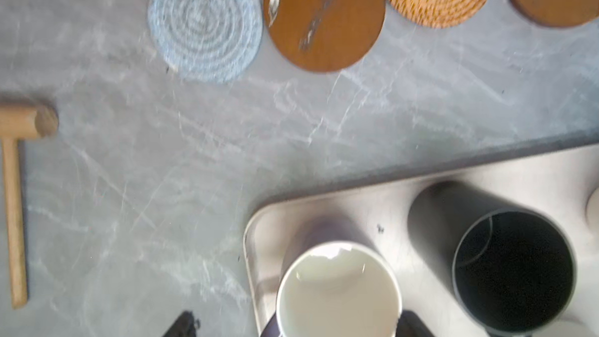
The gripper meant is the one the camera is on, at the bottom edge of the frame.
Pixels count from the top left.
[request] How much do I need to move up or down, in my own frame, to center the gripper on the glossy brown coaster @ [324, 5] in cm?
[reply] You need 5.3 cm up.
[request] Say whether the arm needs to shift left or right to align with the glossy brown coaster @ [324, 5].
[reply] Right, as far as I can tell.
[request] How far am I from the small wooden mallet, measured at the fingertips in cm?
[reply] It's 33.1 cm.
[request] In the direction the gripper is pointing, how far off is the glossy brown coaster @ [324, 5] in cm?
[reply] The glossy brown coaster @ [324, 5]: 25.6 cm.
